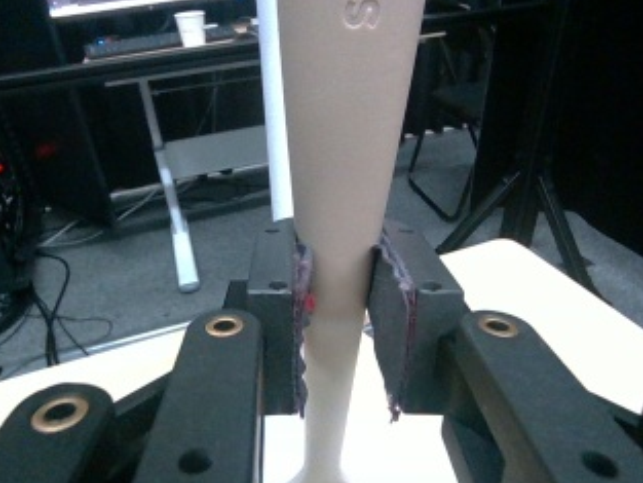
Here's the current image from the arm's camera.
Between the white cup at pixel [192, 27] and the surface at [625, 329], the one more in the foreground is the surface at [625, 329].
The surface at [313, 23] sits 0.06 metres from the camera.
Between the handle at pixel [350, 151] and the surface at [77, 214], the one that lies farther from the camera is the surface at [77, 214].
